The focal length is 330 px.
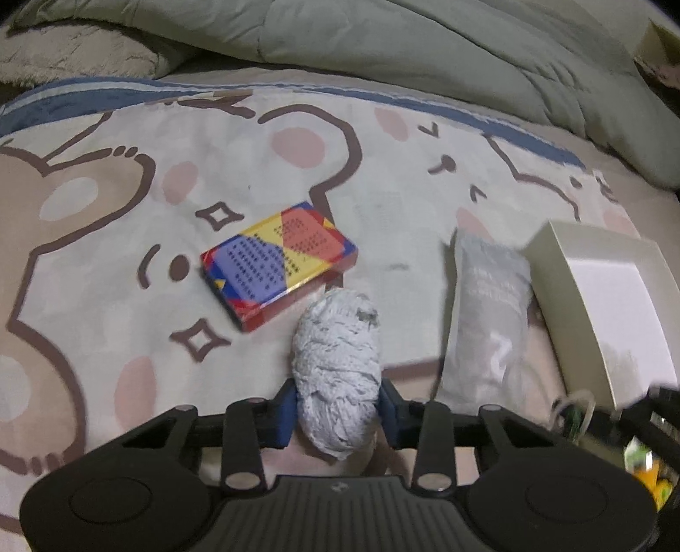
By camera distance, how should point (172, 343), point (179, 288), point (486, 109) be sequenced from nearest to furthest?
point (172, 343) < point (179, 288) < point (486, 109)

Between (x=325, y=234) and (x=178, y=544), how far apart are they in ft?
0.661

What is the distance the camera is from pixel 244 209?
23.9cm

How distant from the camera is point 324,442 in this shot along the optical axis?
0.125 metres

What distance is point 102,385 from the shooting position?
0.145 metres

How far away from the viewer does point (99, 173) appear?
0.227 meters

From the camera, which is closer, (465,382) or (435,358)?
(465,382)

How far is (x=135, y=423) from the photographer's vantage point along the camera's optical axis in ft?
0.458

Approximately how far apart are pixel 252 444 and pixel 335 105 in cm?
30.9

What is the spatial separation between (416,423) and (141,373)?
0.503 feet

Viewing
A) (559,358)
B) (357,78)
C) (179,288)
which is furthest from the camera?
(357,78)

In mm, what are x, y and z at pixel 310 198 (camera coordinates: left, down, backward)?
(23, -62, -252)

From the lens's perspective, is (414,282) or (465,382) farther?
(414,282)

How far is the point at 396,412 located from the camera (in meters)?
0.106

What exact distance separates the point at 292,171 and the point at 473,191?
182 mm

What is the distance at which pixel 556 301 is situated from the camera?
0.224 metres

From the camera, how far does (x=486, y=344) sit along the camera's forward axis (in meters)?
0.186

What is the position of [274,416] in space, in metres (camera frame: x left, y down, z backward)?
(0.023, 0.047, -0.101)

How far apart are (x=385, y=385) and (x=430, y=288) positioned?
4.43 inches

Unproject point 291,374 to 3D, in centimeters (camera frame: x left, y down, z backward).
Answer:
(2.8, 5.5, -17.7)

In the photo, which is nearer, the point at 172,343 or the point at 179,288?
the point at 172,343

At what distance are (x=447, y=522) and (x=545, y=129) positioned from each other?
70.3 cm

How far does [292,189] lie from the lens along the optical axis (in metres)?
0.253
